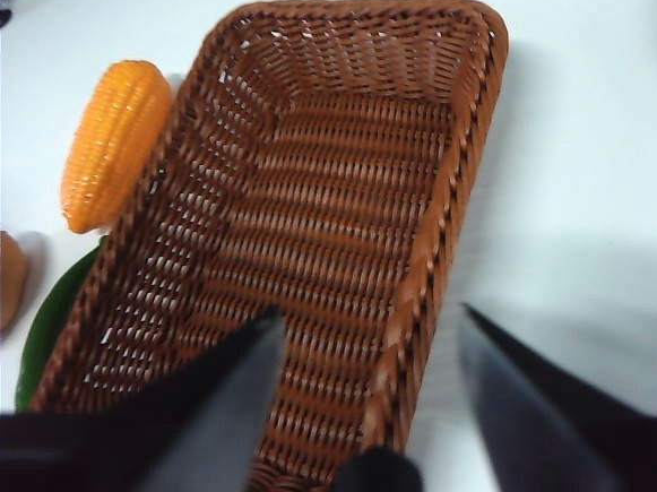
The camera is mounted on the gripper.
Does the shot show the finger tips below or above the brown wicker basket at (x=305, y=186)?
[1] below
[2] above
1
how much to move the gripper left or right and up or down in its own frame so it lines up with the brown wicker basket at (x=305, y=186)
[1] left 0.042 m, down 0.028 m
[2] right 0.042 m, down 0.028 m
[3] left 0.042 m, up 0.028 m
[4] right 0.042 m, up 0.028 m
1
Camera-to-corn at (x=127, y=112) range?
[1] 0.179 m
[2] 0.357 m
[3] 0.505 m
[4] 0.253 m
2
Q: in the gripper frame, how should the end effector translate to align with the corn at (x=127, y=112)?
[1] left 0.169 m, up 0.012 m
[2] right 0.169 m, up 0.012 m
1
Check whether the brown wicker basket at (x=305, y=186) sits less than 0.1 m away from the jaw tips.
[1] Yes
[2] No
2
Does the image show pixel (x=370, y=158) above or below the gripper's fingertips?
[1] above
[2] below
1
